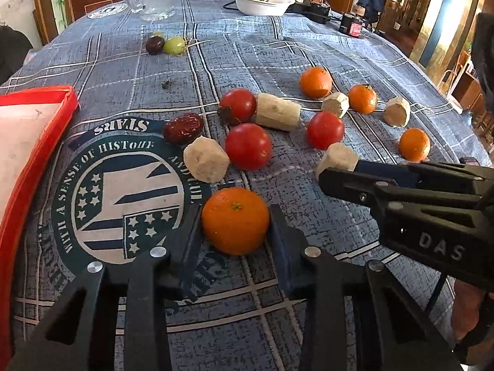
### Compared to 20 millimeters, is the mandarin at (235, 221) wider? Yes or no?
yes

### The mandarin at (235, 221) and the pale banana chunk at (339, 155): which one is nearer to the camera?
the mandarin

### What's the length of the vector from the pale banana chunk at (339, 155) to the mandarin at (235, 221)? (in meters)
0.084 meters

